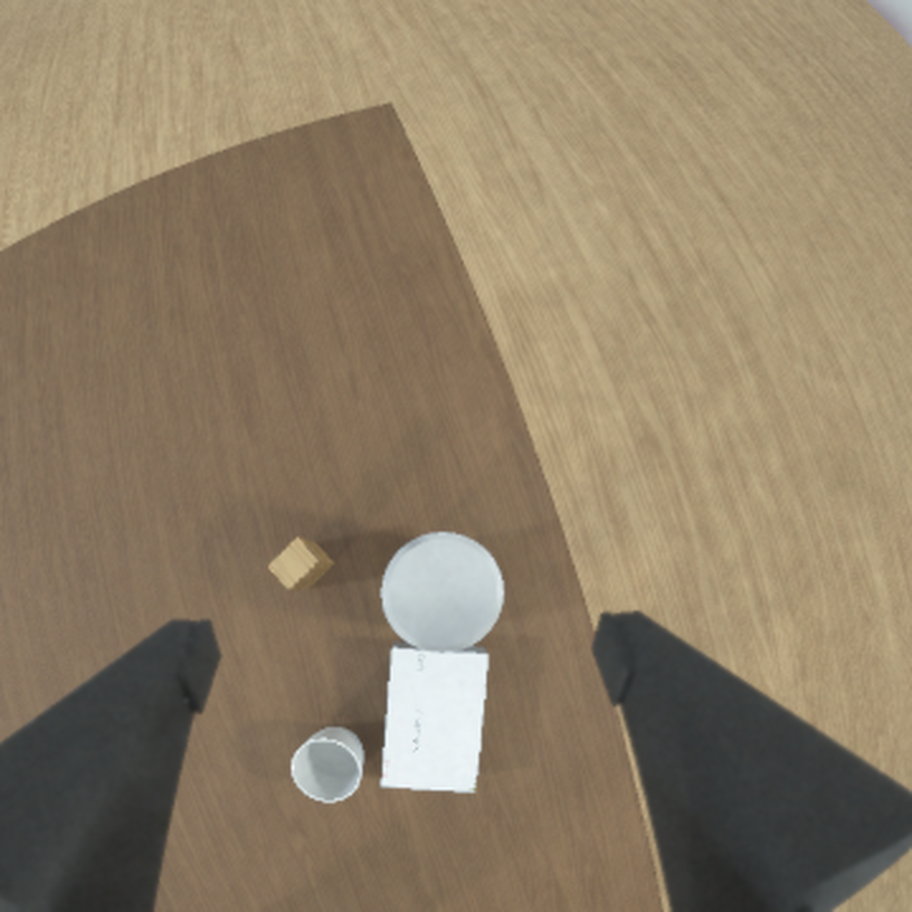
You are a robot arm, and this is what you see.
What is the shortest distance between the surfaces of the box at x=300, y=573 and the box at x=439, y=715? 7.5 centimeters
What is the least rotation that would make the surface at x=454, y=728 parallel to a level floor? 0°
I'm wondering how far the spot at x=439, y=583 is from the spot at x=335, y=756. 19.6 centimeters
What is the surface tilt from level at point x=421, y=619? 0°
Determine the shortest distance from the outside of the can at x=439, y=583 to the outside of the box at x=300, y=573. 4.7 centimeters
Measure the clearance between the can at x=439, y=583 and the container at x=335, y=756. 9.4 centimeters
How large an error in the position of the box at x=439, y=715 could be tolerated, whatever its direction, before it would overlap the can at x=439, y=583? 0.9 centimeters
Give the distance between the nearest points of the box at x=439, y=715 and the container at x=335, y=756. 1.4 centimeters
